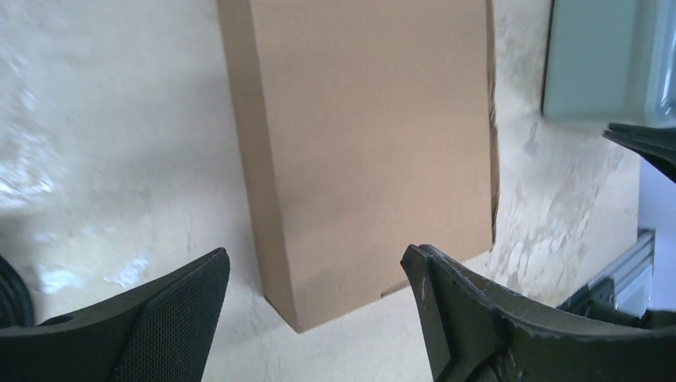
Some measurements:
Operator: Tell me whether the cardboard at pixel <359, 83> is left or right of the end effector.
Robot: right
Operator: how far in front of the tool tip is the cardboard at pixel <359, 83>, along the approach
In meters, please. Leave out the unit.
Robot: 0.101
